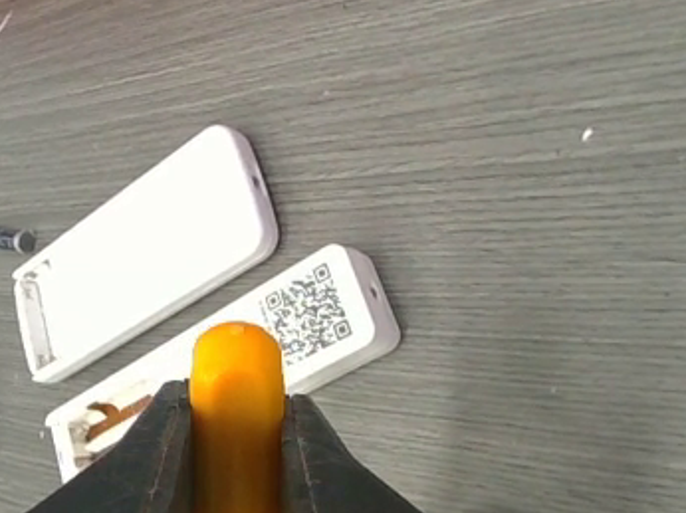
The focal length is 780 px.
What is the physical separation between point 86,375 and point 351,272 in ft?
0.470

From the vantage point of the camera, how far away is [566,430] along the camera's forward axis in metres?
0.219

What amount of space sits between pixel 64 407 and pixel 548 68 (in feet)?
0.690

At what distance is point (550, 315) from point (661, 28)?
0.084 m

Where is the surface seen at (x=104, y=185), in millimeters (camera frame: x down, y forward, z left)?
(-31, 331, 104)

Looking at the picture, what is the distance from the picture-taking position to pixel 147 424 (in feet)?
0.376

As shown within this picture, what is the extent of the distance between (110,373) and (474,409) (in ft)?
0.510

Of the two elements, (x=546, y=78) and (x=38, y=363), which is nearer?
(x=546, y=78)

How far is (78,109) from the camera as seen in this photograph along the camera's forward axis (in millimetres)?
348

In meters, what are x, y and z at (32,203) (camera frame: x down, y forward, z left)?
(-0.025, 0.354, 0.146)

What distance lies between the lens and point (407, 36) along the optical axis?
267 millimetres

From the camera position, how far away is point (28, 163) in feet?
1.183

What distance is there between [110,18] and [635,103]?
23.0cm

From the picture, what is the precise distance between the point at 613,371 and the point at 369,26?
14.0cm

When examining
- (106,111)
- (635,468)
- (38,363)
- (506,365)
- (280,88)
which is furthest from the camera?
(106,111)

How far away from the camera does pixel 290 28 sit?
293 mm

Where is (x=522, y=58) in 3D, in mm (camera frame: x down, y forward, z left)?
(-59, 245, -53)

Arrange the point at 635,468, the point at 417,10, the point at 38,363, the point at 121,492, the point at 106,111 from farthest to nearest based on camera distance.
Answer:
the point at 106,111 → the point at 38,363 → the point at 417,10 → the point at 635,468 → the point at 121,492

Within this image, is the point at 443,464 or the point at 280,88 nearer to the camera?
the point at 443,464

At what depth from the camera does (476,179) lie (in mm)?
245

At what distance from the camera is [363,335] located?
23.2 centimetres

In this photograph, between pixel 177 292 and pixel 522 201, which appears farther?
pixel 177 292

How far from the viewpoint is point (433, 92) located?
258 mm
